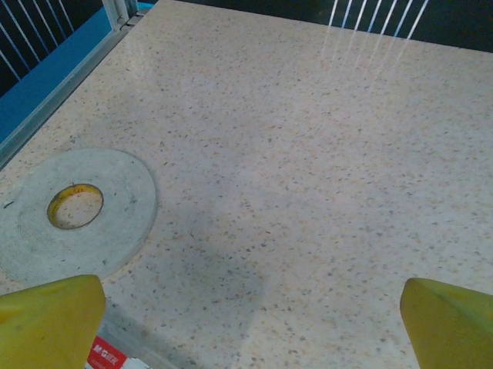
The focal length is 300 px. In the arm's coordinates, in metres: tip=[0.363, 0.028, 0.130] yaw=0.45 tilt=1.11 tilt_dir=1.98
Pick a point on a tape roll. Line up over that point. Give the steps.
Tape roll: at (40, 251)
Spot straight below the gripper: (237, 350)
Gap right in the image ~ -0.143 m
Gap up in the image ~ 0.058 m
Image right, in the arm's axes = (cos(yaw), sin(yaw)) = (cos(0.45), sin(0.45)) = (0.900, 0.435)
Image up, in the arm's axes = (-sin(yaw), cos(yaw)) = (-0.435, 0.900)
Move = gap right * image right + gap up * image up = -0.143 * (0.900, 0.435) + 0.058 * (-0.435, 0.900) = (-0.154, -0.010) m
Goal = tip + move = (0.363, 0.028) + (-0.154, -0.010) = (0.209, 0.018) m
Length of the move = sqrt((-0.154)**2 + (-0.010)**2) = 0.154 m
Lined up to begin with (within 0.02 m)? 0.154 >= 0.02, so no
